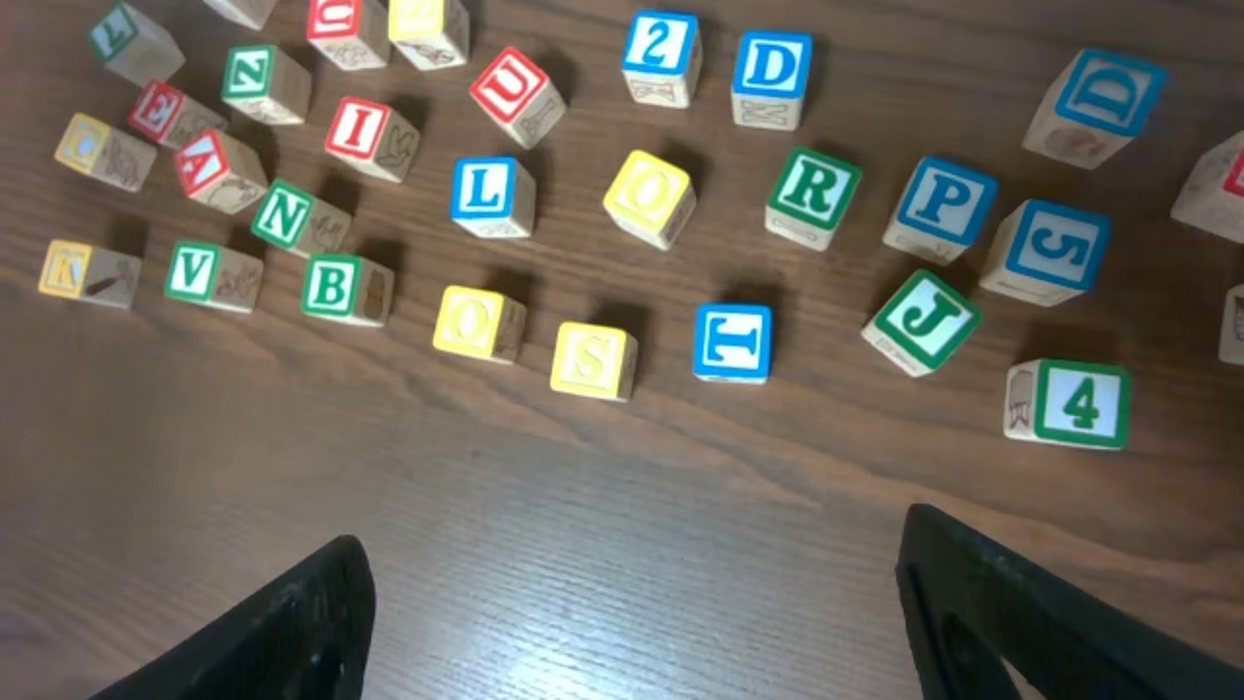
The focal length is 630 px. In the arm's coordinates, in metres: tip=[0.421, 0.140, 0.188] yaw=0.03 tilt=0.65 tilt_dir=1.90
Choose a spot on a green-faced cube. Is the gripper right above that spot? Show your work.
Green-faced cube: at (1070, 397)
Spot straight below the gripper: (709, 504)
Gap right in the picture ≈ 0.135 m
Gap up in the picture ≈ 0.042 m
Picture right, in the arm's axes = (cos(yaw), sin(yaw)) = (cos(0.03), sin(0.03)) = (1.000, 0.030)
Picture up, in the arm's axes = (-sin(yaw), cos(yaw)) = (-0.030, 1.000)
Move = gap right · picture right + gap up · picture up = 0.135 · (1.000, 0.030) + 0.042 · (-0.030, 1.000) = (0.134, 0.046) m
Target = tip + move = (0.421, 0.140) + (0.134, 0.046) = (0.555, 0.186) m
Distance to move = √(0.134² + 0.046²) = 0.142 m
Lined up (within 0.02 m)? 0.142 ≥ 0.02, so no
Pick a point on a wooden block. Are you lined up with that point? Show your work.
Wooden block: at (516, 94)
Spot straight below the gripper: (709, 504)
Gap right in the picture ≈ -0.084 m
Gap up in the picture ≈ 0.188 m
Picture right, in the arm's axes = (cos(yaw), sin(yaw)) = (cos(0.03), sin(0.03)) = (1.000, 0.030)
Picture up, in the arm's axes = (-sin(yaw), cos(yaw)) = (-0.030, 1.000)
Move = gap right · picture right + gap up · picture up = -0.084 · (1.000, 0.030) + 0.188 · (-0.030, 1.000) = (-0.090, 0.185) m
Target = tip + move = (0.421, 0.140) + (-0.090, 0.185) = (0.331, 0.325) m
Distance to move = √((-0.090)² + 0.185²) = 0.206 m
Lined up (within 0.02 m)? 0.206 ≥ 0.02, so no
